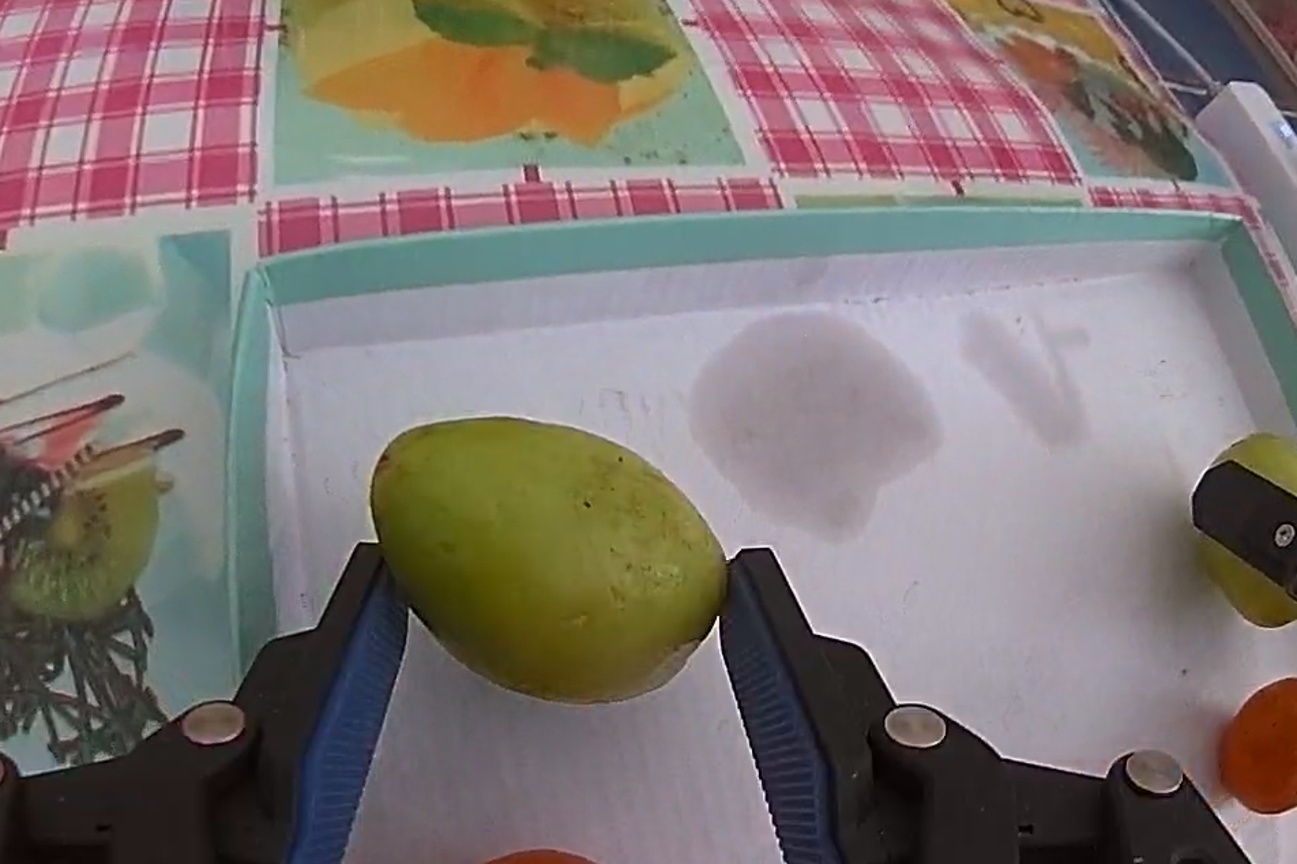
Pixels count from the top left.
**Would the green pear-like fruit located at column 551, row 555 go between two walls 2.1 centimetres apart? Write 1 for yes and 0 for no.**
0

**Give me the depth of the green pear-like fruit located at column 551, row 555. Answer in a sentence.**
Measured from the camera, the green pear-like fruit located at column 551, row 555 is 9.8 centimetres away.

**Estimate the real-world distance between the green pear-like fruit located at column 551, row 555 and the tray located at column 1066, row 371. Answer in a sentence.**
distance from the green pear-like fruit located at column 551, row 555 to the tray located at column 1066, row 371 is roughly 16.6 centimetres

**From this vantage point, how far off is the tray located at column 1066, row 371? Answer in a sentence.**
The distance from the camera to the tray located at column 1066, row 371 is 19.2 centimetres.

